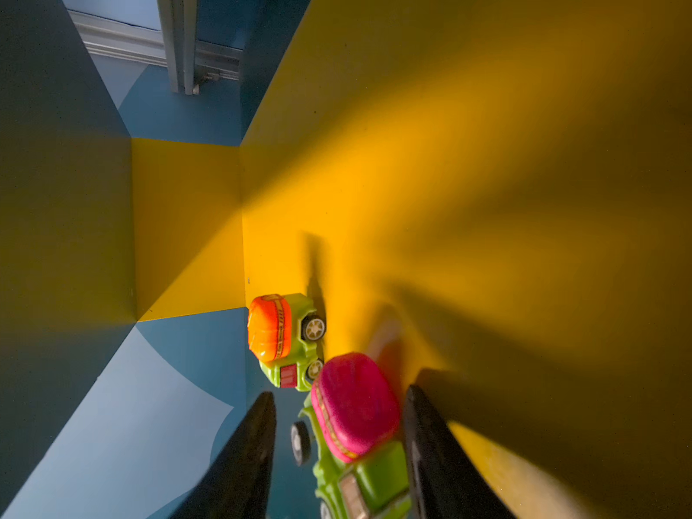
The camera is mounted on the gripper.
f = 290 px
side-to-side offset of the pink-topped green car seen at (x=355, y=405) from fingertips 0.007 m right.
